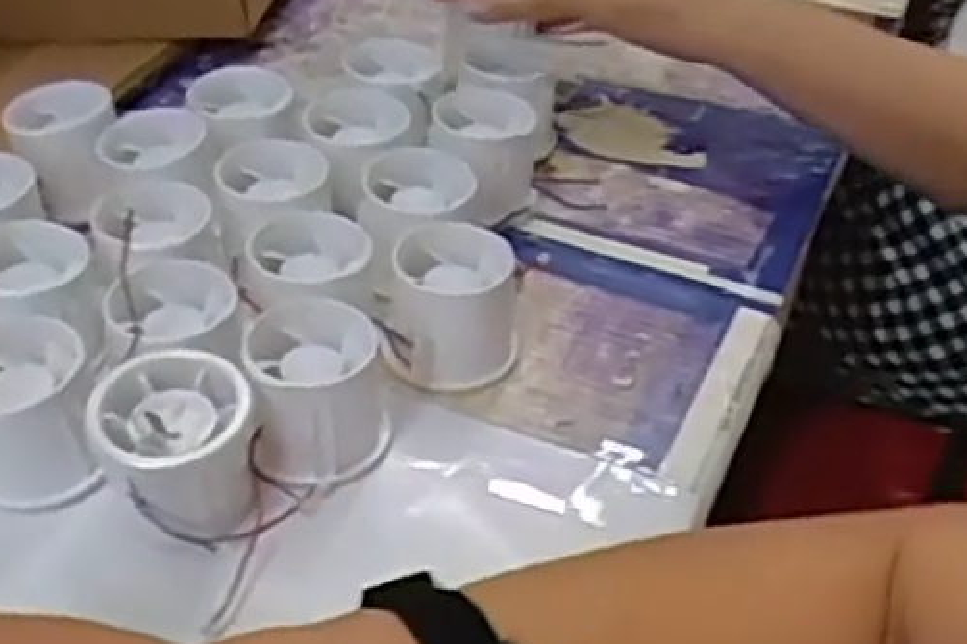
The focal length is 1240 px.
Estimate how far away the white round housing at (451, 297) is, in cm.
52.4
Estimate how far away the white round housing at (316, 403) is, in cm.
48.0
